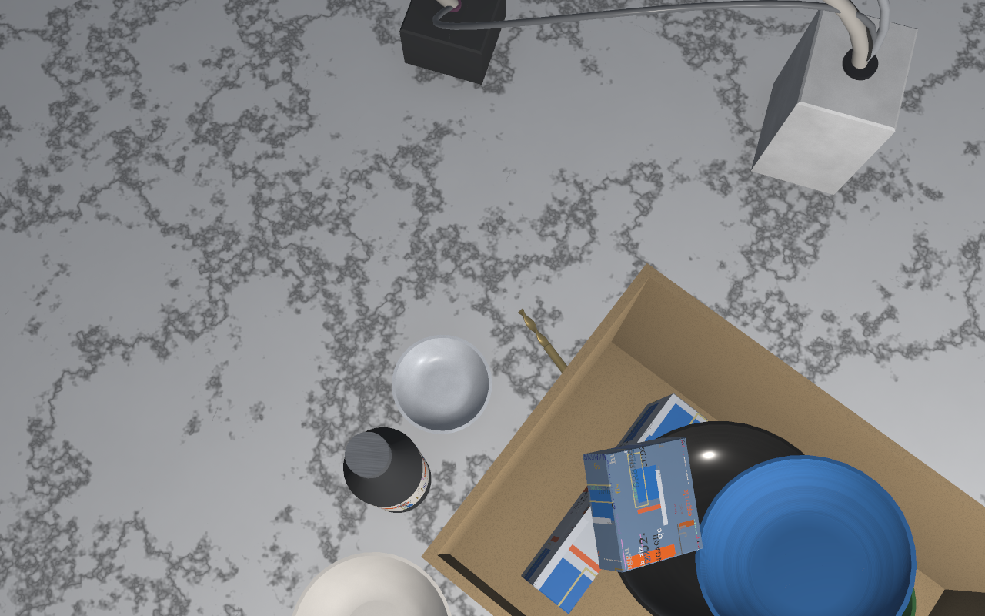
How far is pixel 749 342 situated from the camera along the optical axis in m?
0.67

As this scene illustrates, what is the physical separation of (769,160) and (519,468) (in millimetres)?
377

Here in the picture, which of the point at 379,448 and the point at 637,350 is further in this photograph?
the point at 637,350

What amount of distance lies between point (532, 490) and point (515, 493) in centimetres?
1.5

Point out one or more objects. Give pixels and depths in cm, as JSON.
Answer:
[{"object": "bottle", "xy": [386, 470], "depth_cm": 65.4}, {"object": "bowl", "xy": [805, 544], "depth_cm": 68.1}]

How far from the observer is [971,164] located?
0.94 metres

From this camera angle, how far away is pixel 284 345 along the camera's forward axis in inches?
35.05

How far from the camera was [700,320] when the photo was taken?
26.92 inches

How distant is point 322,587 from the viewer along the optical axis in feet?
2.65

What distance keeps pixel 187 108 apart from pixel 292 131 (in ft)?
0.36

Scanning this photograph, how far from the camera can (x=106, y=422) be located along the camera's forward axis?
2.859ft

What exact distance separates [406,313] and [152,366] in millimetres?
242

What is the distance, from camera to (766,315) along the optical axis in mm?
900

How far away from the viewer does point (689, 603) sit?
0.71 m

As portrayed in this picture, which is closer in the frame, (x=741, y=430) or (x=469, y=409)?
(x=741, y=430)

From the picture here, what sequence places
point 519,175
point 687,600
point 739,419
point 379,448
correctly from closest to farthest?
point 379,448
point 687,600
point 739,419
point 519,175

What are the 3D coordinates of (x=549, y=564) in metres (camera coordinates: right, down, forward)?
(0.045, 0.203, 0.746)

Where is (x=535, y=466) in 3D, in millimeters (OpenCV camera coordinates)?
(39, 144, 860)
